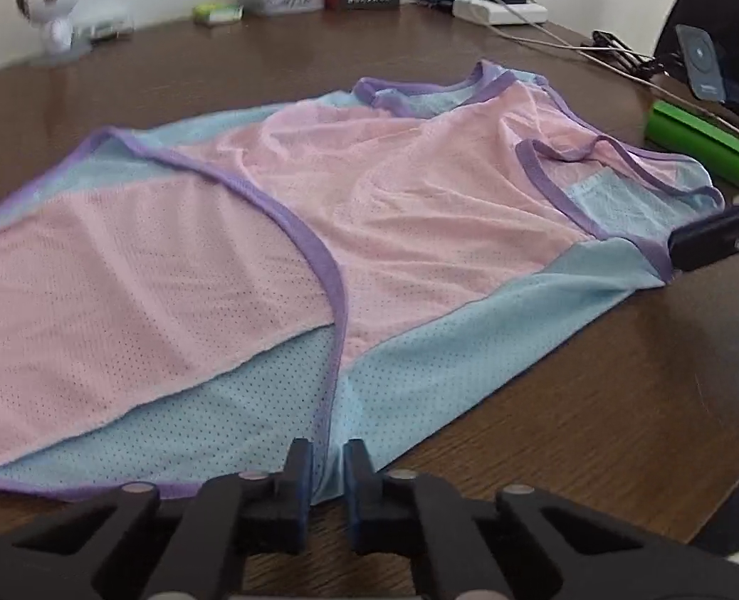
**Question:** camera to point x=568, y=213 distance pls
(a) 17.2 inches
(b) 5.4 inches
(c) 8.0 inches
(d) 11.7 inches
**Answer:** (d)

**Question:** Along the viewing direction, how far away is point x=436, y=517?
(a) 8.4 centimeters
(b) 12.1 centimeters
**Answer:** (a)

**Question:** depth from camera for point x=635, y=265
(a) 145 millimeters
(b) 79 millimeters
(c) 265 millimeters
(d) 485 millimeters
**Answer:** (c)

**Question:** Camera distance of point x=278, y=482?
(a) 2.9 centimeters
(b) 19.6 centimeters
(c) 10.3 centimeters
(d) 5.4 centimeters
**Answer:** (c)

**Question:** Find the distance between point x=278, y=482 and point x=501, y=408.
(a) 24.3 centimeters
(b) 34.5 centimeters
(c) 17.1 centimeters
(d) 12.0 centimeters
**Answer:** (d)

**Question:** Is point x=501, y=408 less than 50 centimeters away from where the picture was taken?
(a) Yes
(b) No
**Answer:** (a)

